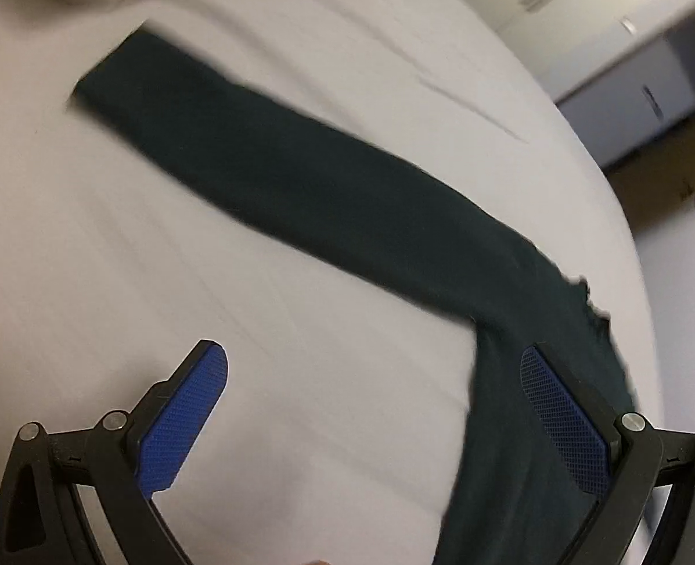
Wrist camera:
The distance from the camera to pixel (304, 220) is 21.0 cm.
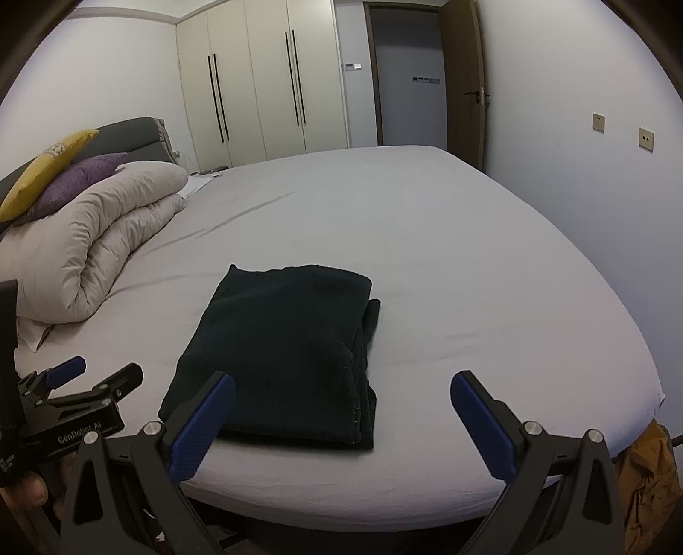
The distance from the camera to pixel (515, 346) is 27.8 cm.
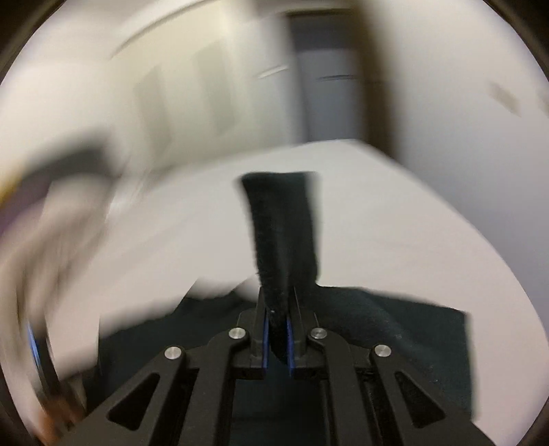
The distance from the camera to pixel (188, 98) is 153.9 cm.
